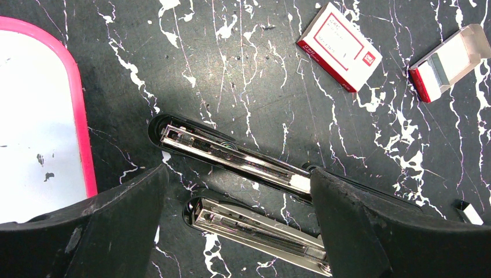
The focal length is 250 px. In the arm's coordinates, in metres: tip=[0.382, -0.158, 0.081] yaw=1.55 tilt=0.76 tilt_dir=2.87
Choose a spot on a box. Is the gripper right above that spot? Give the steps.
Box: pixel (334, 43)
Spot straight below the gripper: (224, 156)
Offset right in the picture ≈ 0.095 m
Offset up in the picture ≈ 0.090 m
Picture right, in the arm's axes = (cos(yaw), sin(yaw)) = (cos(1.55), sin(1.55)) = (0.021, 1.000)
Picture up, in the arm's axes = (-sin(yaw), cos(yaw)) = (-1.000, 0.021)
Move = offset right * picture right + offset up * picture up = 0.095 * (0.021, 1.000) + 0.090 * (-1.000, 0.021) = (-0.088, 0.097) m
Goal = tip + move = (0.382, -0.158) + (-0.088, 0.097) = (0.294, -0.061) m
Length of the move = sqrt((-0.088)^2 + 0.097^2) = 0.131 m
Lined up (within 0.02 m)? 0.131 >= 0.02, so no
